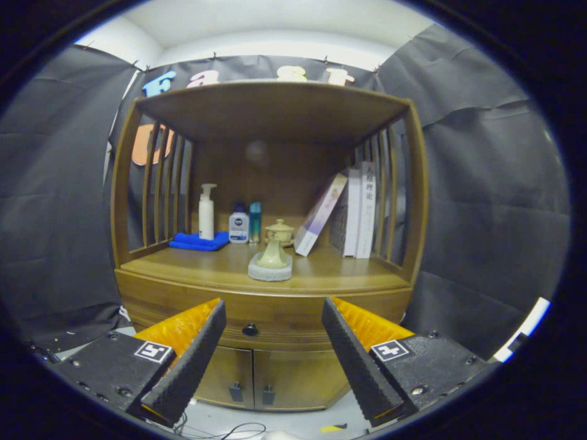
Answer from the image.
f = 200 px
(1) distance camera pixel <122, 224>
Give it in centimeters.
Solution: About 28.9 cm.
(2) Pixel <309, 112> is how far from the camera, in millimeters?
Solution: 399 mm.
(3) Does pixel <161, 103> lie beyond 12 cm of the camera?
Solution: Yes.
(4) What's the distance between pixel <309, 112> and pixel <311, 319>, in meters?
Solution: I get 0.469 m.
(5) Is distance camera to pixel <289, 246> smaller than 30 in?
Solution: Yes.
